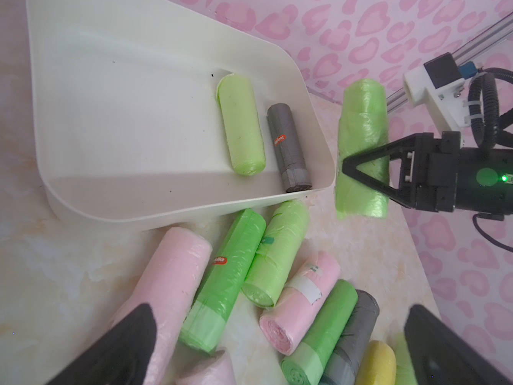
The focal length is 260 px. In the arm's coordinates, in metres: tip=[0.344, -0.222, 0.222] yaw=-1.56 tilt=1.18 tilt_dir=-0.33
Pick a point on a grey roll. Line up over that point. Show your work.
Grey roll: pixel (291, 164)
Where the gripper would land: (130, 339)
Offset right in the picture ~ 0.157 m
Offset up in the picture ~ 0.225 m
Picture right, in the arm's axes = (cos(yaw), sin(yaw)) = (cos(-1.56), sin(-1.56)) = (0.011, -1.000)
Picture up, in the arm's axes = (-sin(yaw), cos(yaw)) = (1.000, 0.011)
Move = offset right * picture right + offset up * picture up = 0.157 * (0.011, -1.000) + 0.225 * (1.000, 0.011) = (0.227, -0.155) m
Goal = tip + move = (0.344, -0.222) + (0.227, -0.155) = (0.571, -0.377) m
Length of the move = sqrt(0.227**2 + (-0.155)**2) = 0.275 m
Lined up before the move (within 0.02 m)? 0.275 >= 0.02, so no
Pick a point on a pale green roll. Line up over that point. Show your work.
Pale green roll: pixel (362, 122)
Where the gripper would land: (130, 339)
Offset right in the picture ~ 0.116 m
Offset up in the picture ~ 0.171 m
Picture right, in the arm's axes = (cos(yaw), sin(yaw)) = (cos(-1.56), sin(-1.56)) = (0.011, -1.000)
Picture up, in the arm's axes = (-sin(yaw), cos(yaw)) = (1.000, 0.011)
Move = offset right * picture right + offset up * picture up = 0.116 * (0.011, -1.000) + 0.171 * (1.000, 0.011) = (0.172, -0.114) m
Goal = tip + move = (0.344, -0.222) + (0.172, -0.114) = (0.516, -0.336) m
Length of the move = sqrt(0.172**2 + (-0.114)**2) = 0.206 m
Lined up before the move (within 0.02 m)? 0.206 >= 0.02, so no
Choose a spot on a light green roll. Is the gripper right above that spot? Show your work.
Light green roll: pixel (235, 95)
Where the gripper would land: (130, 339)
Offset right in the picture ~ 0.044 m
Offset up in the picture ~ 0.288 m
Picture right, in the arm's axes = (cos(yaw), sin(yaw)) = (cos(-1.56), sin(-1.56)) = (0.011, -1.000)
Picture up, in the arm's axes = (-sin(yaw), cos(yaw)) = (1.000, 0.011)
Move = offset right * picture right + offset up * picture up = 0.044 * (0.011, -1.000) + 0.288 * (1.000, 0.011) = (0.288, -0.041) m
Goal = tip + move = (0.344, -0.222) + (0.288, -0.041) = (0.632, -0.263) m
Length of the move = sqrt(0.288**2 + (-0.041)**2) = 0.291 m
Lined up (within 0.02 m)? 0.291 >= 0.02, so no
